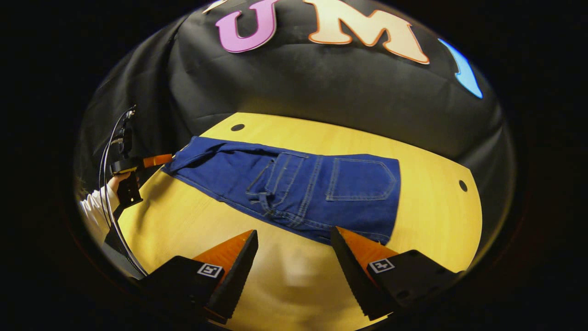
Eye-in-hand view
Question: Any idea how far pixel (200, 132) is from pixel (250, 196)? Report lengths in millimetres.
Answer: Just about 793mm.

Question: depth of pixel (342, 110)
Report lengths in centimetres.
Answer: About 43.8cm.

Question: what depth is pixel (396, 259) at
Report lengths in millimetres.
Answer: Roughly 64mm.

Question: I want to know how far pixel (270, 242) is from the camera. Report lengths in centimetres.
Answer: Approximately 22.0cm.

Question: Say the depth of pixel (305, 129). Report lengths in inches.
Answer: Depth: 19.0in.

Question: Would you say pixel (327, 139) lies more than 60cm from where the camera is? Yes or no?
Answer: no

